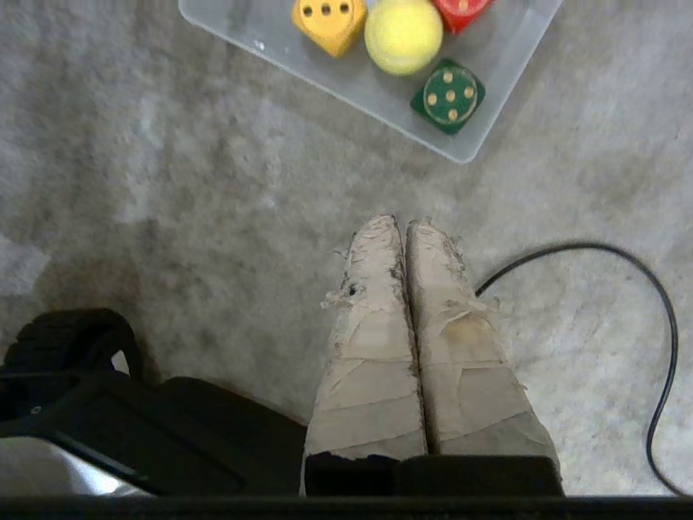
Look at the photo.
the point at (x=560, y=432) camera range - 520 millimeters
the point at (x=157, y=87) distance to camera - 454 millimeters
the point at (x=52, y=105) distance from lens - 468 millimeters
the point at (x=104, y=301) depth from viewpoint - 523 millimeters
